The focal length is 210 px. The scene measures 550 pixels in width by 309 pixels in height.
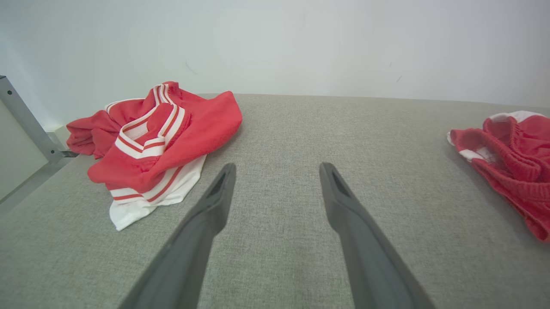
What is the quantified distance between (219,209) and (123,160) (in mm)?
206

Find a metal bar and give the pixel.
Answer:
(21, 119)

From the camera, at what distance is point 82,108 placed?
727 mm

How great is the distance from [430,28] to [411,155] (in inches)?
17.79

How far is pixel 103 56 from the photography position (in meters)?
0.613

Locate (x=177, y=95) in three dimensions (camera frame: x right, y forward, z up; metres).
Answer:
(-0.167, 0.351, 0.116)

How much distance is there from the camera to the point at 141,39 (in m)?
0.576

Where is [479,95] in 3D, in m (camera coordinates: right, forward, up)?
(0.580, 0.562, 0.193)

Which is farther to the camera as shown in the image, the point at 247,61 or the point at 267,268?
the point at 247,61

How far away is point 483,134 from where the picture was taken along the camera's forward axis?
0.221 m

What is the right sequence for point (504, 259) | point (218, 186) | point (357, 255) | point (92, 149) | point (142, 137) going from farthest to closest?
point (92, 149), point (142, 137), point (504, 259), point (218, 186), point (357, 255)

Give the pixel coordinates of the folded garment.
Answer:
(511, 150)

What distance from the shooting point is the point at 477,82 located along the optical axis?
1.783ft

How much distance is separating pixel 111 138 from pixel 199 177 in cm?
13.4

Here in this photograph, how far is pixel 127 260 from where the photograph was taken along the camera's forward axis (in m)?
0.173

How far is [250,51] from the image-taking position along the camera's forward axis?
56.8cm

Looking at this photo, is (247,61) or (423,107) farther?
(247,61)

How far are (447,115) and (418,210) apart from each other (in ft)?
0.830

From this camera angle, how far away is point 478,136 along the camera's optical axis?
0.228 m
